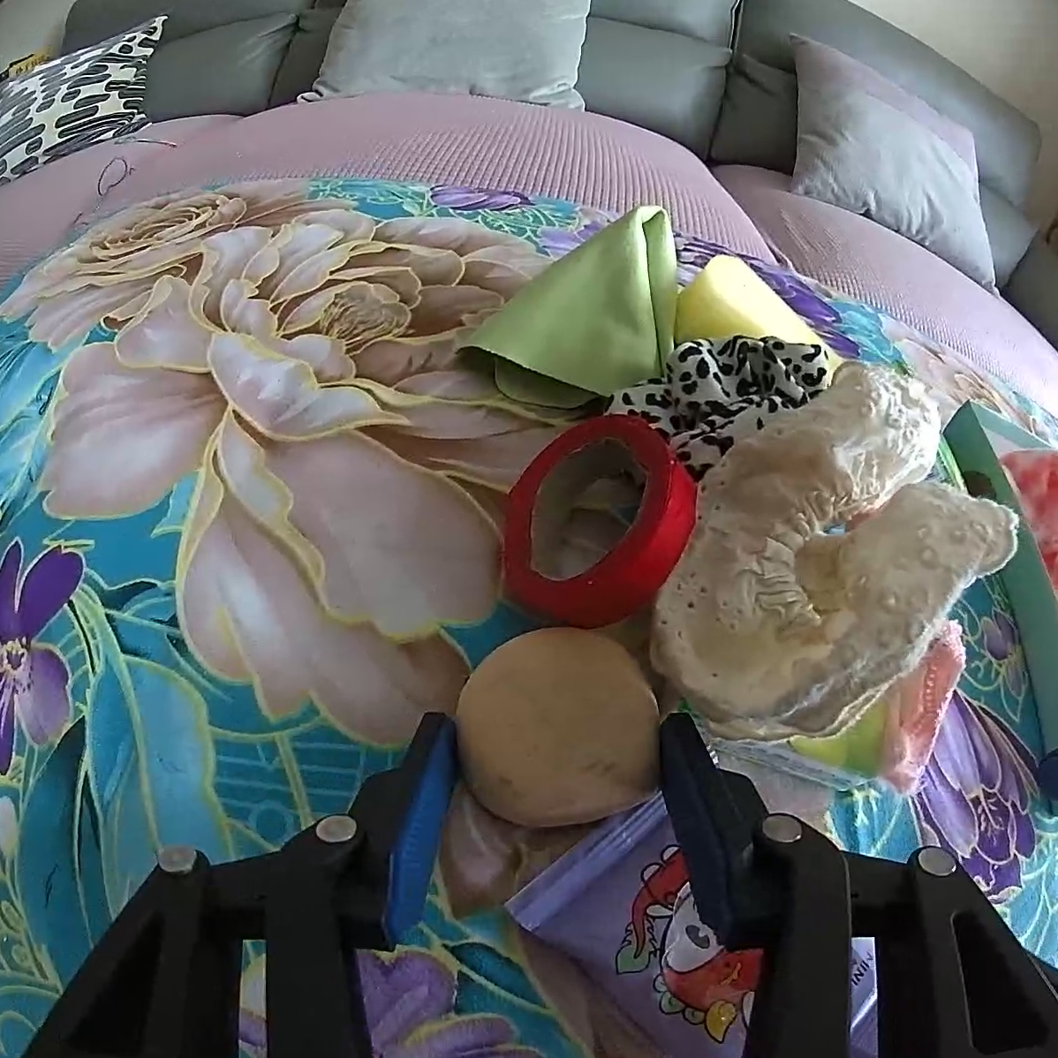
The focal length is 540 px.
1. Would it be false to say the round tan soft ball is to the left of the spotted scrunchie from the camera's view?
no
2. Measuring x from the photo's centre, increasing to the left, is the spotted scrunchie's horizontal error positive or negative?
negative
